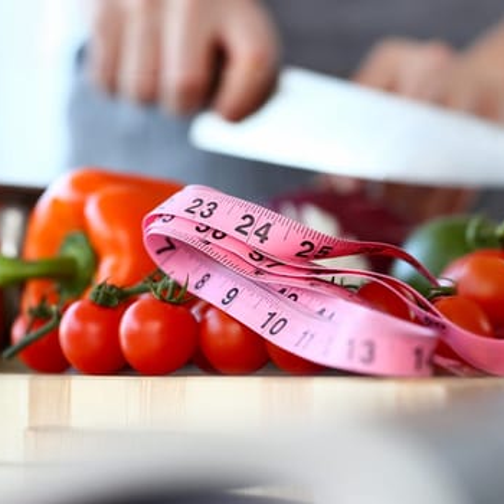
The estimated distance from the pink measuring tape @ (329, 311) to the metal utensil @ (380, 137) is 385mm.
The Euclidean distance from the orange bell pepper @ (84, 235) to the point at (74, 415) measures 192mm.
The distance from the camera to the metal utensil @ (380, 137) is 1061mm.
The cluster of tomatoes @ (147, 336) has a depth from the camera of 734mm.
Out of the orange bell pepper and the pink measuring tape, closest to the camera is the pink measuring tape.
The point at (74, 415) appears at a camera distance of 721mm.
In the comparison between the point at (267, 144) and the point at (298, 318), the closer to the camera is the point at (298, 318).
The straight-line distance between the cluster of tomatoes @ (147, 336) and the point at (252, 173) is 614mm.
